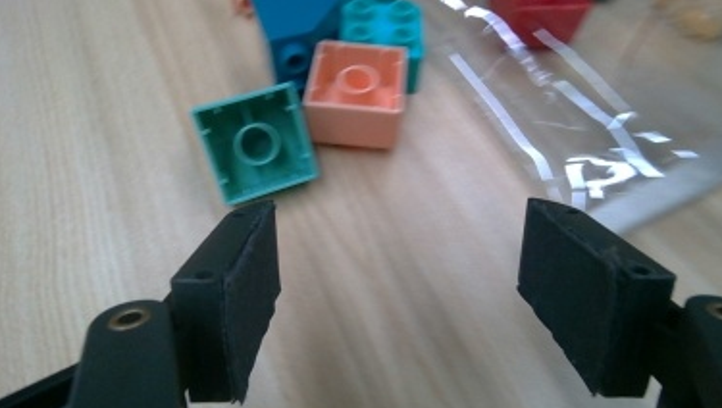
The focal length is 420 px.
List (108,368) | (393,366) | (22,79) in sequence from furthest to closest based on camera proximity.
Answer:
(22,79) > (393,366) > (108,368)

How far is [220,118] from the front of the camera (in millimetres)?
131

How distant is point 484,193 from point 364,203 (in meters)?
0.043

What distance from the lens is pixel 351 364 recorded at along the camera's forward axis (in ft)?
0.396

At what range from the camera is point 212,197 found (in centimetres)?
14.6

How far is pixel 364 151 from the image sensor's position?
15.7cm

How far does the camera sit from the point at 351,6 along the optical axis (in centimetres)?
16.3

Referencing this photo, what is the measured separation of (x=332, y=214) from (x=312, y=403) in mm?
59

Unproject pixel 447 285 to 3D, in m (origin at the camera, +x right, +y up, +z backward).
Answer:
(0.027, -0.026, -0.133)

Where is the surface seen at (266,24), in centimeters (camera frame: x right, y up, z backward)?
(-3.3, 6.3, -14.5)

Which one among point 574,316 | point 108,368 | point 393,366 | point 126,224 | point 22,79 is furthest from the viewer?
point 22,79

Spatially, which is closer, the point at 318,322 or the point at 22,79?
the point at 318,322

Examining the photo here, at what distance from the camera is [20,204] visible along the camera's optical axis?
0.143 metres

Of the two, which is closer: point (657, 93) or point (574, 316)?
point (574, 316)

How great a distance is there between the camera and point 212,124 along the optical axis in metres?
0.131

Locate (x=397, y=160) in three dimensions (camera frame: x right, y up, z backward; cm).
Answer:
(1.4, 1.6, -15.6)

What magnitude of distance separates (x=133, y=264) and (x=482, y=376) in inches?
4.40

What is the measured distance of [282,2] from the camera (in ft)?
0.492

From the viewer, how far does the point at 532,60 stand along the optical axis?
18.2 centimetres

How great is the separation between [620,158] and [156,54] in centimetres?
19.4

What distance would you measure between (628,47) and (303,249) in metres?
0.174

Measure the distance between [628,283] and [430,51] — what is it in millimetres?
144
